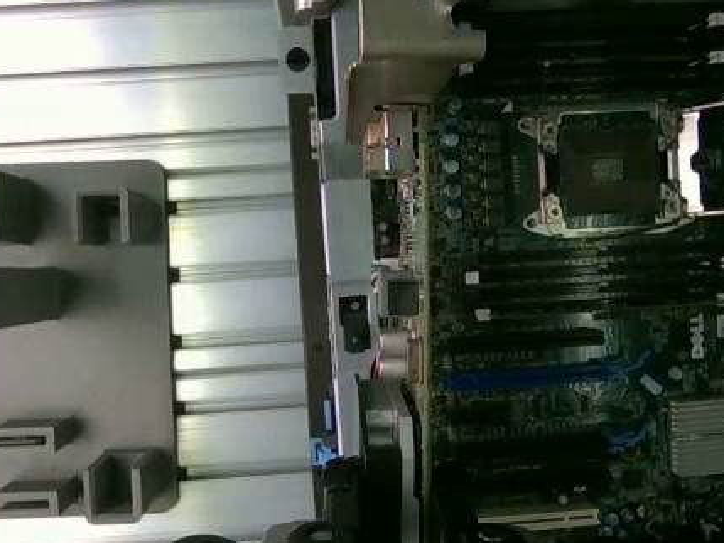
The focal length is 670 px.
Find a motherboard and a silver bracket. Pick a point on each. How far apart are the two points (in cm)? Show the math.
Motherboard: at (630, 255), depth ≈ 38.4 cm
Silver bracket: at (412, 51), depth ≈ 12.9 cm
Difference in the image plane ≈ 15.1 cm
Depth difference = 38.4 − 12.9 = 25.5 cm
Total distance = √(difference in the image plane² + depth difference²) = √(15.1² + 25.5²) = 29.6 cm
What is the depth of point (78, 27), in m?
0.388
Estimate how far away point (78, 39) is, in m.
0.388
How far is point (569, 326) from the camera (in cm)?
38.4
